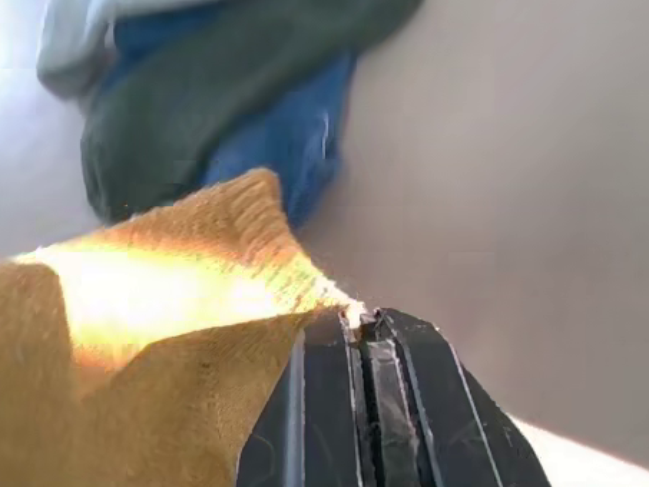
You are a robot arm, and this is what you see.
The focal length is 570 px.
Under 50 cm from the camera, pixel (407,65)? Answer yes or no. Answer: Yes.
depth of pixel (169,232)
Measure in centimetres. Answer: It's roughly 11.9 cm from the lens.
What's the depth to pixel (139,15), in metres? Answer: Its depth is about 0.268 m.
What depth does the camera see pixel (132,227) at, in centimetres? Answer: Approximately 12.4 cm.
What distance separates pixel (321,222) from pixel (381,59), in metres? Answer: Around 0.073 m, point to point.
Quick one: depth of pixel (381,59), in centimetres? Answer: About 22.8 cm.
